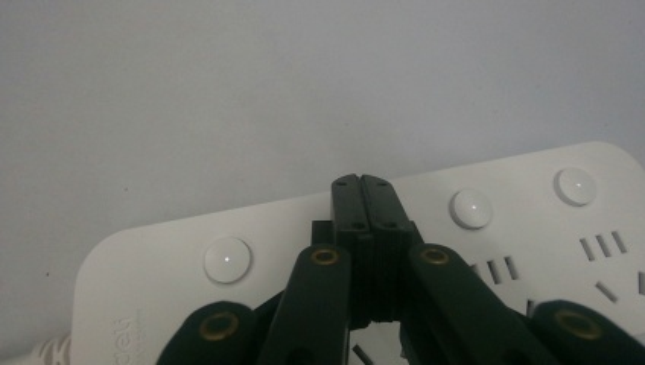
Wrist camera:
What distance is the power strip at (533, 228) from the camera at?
roughly 11.5 cm
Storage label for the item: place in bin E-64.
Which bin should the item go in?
It should go in bin E-64.
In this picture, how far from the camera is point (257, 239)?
roughly 10.8 cm
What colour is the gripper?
The gripper is black.
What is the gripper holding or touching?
It doesn't appear to be holding anything.
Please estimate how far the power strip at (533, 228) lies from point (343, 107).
roughly 9.7 cm
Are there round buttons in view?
Yes, there are.
